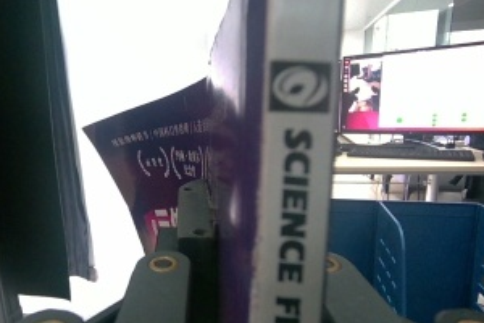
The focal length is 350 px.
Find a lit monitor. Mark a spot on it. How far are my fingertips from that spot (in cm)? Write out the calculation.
Where the fingertips would meet: at (220, 207), depth ≈ 11.2 cm
Lit monitor: at (428, 86), depth ≈ 148.9 cm
Ahead = object depth - fingertip depth = 148.9 - 11.2 = 137.7 cm
Right of the fingertips ≈ 99.9 cm
Down from the fingertips ≈ -43.6 cm
Straight-line distance = √(ahead² + right² + down²) = √(137.7² + 99.9² + (-43.6)²) = 175.6 cm
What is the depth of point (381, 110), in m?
1.609
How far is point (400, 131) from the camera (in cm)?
158.5
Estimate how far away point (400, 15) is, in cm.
328.2
